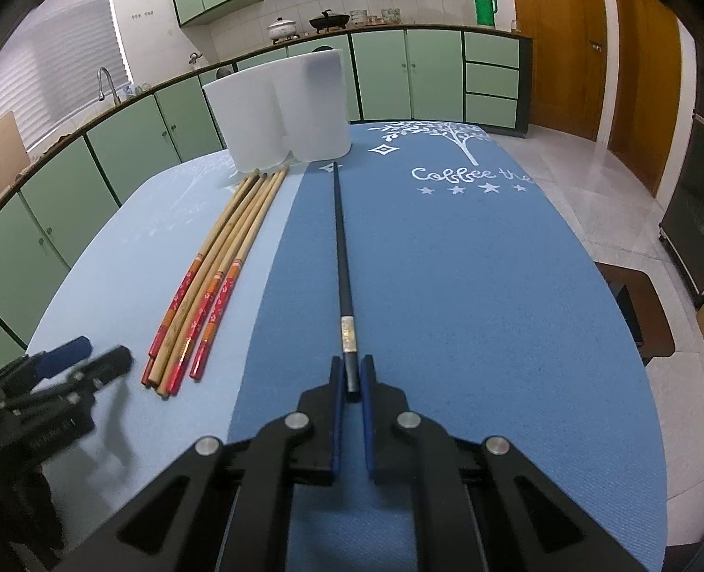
distance from the black chopstick at (340, 250) to point (148, 142) = 1690 millimeters
distance from point (270, 105) to the dark blue mat at (468, 279) = 261 millimeters
distance from point (483, 428) to point (483, 190) = 192 millimeters
distance from point (323, 368) to point (493, 285) = 105 millimeters
shallower of the dark blue mat at (468, 279) and point (148, 142) = the dark blue mat at (468, 279)
